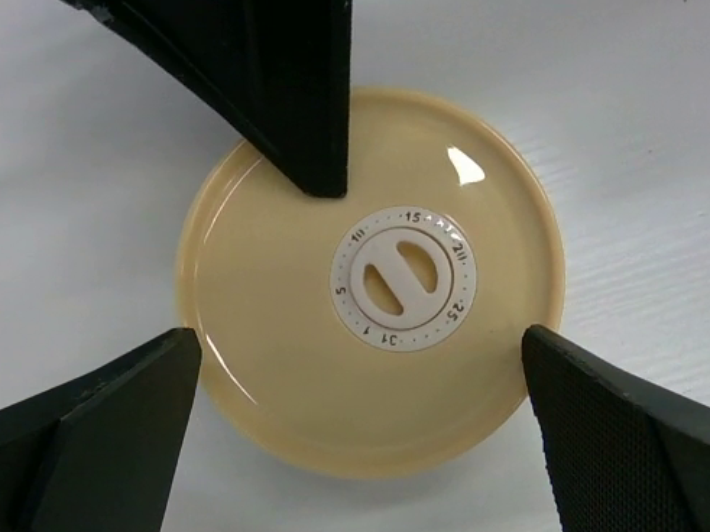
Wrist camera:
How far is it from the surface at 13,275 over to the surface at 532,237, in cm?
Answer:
23.5 centimeters
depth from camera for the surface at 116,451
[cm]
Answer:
10.3 centimeters
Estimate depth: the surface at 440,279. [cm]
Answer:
16.1 centimeters
